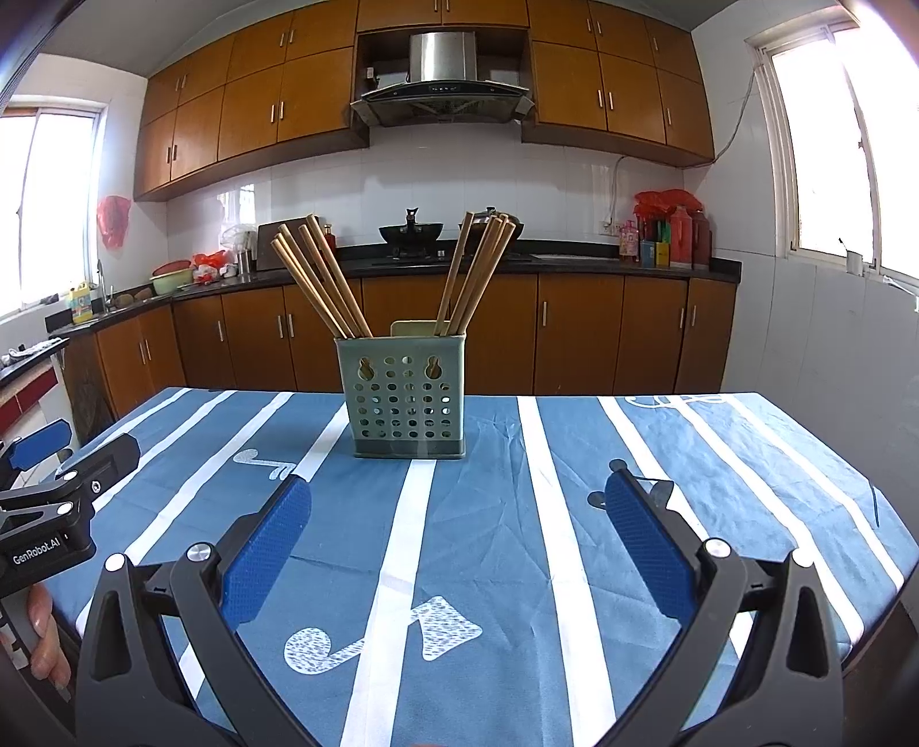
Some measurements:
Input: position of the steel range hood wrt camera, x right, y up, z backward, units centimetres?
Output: [-6.5, 131.9, -125.9]
